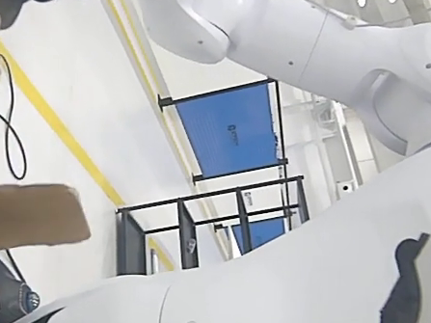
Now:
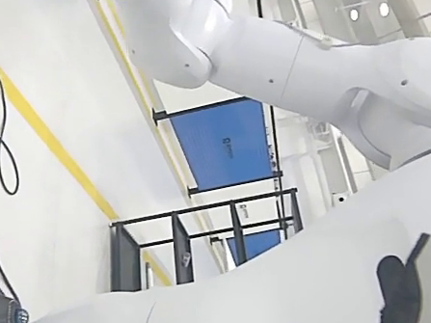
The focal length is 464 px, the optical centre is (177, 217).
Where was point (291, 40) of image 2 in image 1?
[315, 18]
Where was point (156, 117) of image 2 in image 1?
[162, 103]
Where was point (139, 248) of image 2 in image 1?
[144, 234]
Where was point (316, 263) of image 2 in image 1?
[333, 247]
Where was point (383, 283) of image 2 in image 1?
[400, 267]
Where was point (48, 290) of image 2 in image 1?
[55, 275]
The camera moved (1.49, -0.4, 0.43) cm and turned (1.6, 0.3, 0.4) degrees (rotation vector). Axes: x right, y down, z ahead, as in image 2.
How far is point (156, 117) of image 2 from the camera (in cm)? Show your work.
In image 1: (162, 103)
Lens distortion: small
With the camera's turn undone = (162, 103) rotated by (-1.6, -0.3, -0.4) degrees = (159, 117)
Shift in x = 159 − 156 = 3 px, too small to triangulate
Depth ≈ 427.7 cm
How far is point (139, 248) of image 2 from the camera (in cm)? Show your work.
In image 1: (144, 234)
Lens distortion: small
With the camera's turn undone = (144, 234) rotated by (-1.6, -0.3, -0.4) degrees = (142, 247)
Shift in x = 142 − 139 = 3 px, too small to triangulate
Depth ≈ 290.6 cm
